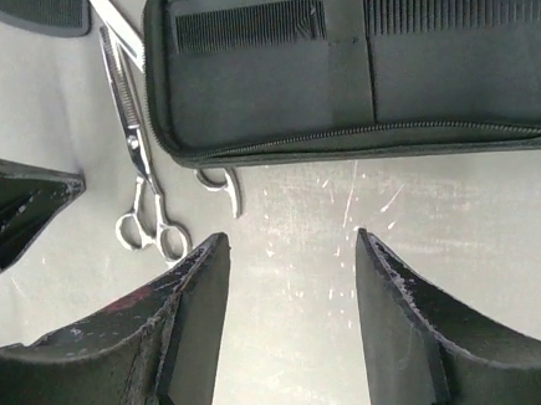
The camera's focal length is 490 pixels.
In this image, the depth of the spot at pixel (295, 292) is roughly 282 mm.
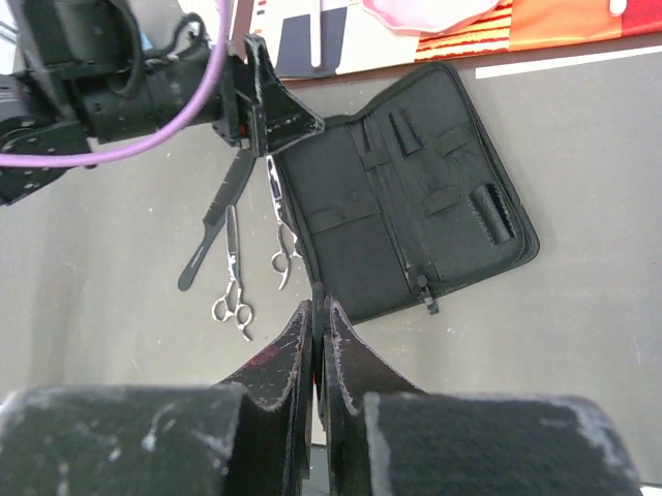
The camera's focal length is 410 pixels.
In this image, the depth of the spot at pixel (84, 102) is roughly 290 mm.
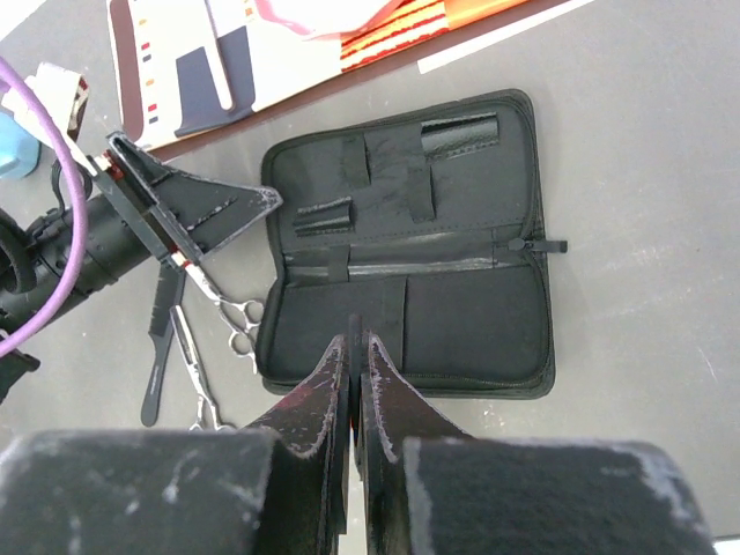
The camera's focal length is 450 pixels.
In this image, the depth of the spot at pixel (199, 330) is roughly 438 mm.
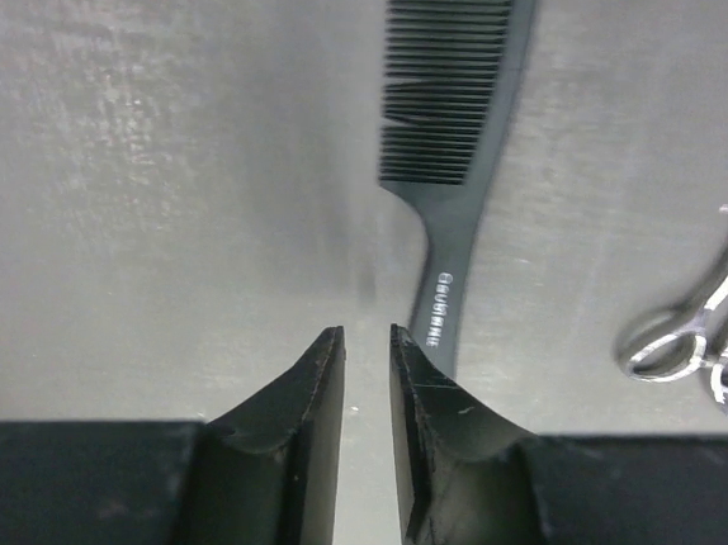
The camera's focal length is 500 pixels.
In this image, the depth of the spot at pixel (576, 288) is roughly 165 mm.
